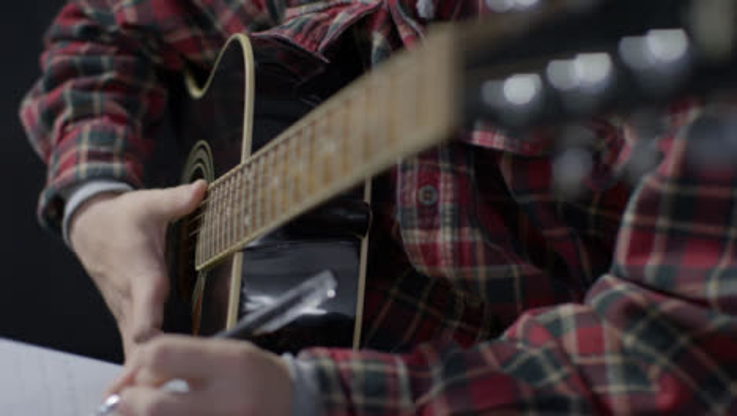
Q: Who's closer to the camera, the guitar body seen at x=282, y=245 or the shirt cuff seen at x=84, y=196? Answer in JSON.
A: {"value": "guitar body"}
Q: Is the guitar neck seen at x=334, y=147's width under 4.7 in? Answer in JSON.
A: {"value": true}
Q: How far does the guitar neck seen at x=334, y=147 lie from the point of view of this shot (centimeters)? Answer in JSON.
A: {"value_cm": 57.3}
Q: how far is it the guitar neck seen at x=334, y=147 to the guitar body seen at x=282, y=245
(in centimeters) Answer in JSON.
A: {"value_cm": 23.6}
